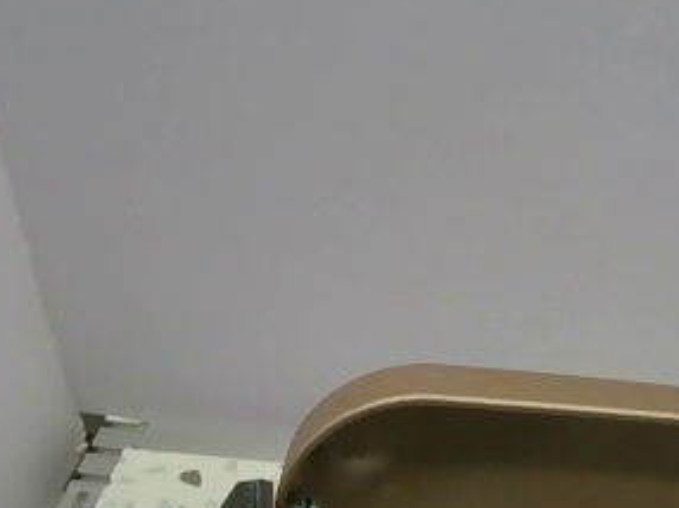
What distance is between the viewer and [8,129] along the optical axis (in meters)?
0.595

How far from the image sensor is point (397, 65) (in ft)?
1.709

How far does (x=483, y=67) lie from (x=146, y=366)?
0.334 meters

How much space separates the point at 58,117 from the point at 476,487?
494 mm

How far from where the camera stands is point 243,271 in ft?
2.027

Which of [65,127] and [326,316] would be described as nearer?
[65,127]

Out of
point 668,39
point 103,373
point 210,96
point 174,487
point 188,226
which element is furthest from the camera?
point 103,373

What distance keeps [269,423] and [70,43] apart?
0.302m

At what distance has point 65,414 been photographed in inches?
27.58

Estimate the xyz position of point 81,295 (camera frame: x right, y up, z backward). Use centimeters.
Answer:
(-18.4, -3.0, -65.9)

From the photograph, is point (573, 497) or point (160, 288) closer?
point (573, 497)

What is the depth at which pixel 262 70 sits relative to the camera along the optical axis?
0.539 metres

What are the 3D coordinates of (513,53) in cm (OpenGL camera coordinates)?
(9.2, 10.5, -50.5)

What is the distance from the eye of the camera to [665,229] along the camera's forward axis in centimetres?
54.1

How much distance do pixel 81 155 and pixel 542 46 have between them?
29.0 cm

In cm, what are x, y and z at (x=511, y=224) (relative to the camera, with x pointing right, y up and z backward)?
(10.2, 1.7, -55.8)

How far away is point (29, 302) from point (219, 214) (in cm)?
16.2

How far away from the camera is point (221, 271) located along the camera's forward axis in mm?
622

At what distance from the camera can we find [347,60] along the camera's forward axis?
1.726 feet

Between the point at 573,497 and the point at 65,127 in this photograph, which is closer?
the point at 573,497

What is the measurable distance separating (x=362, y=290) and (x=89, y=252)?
190 mm

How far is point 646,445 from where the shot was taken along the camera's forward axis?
14.2cm

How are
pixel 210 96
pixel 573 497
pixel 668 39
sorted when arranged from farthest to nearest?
pixel 210 96 > pixel 668 39 > pixel 573 497
